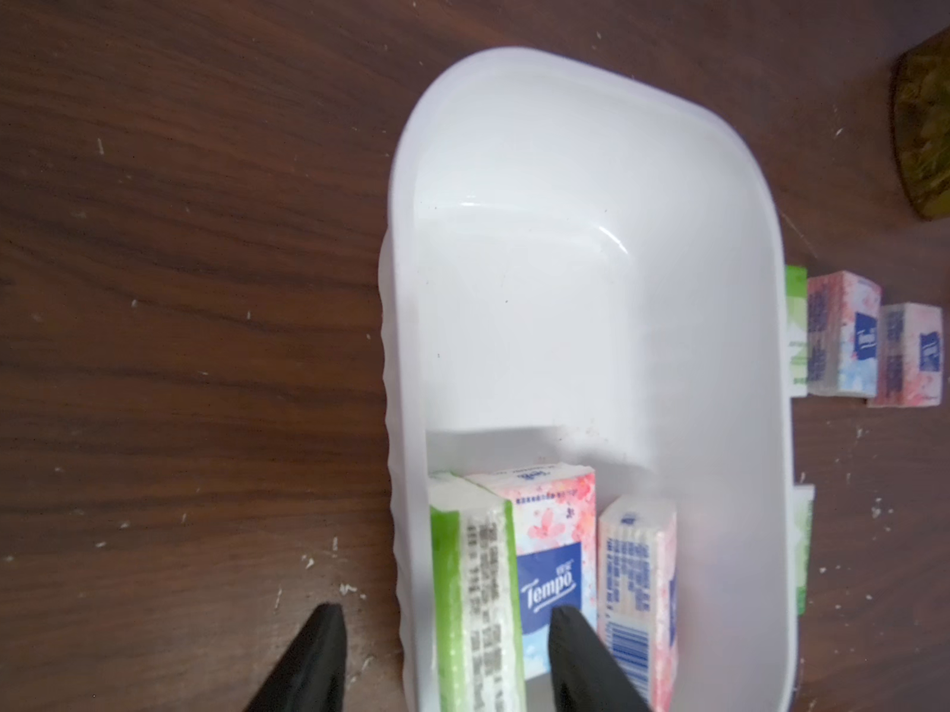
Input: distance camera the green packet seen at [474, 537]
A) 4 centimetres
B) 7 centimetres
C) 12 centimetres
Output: C
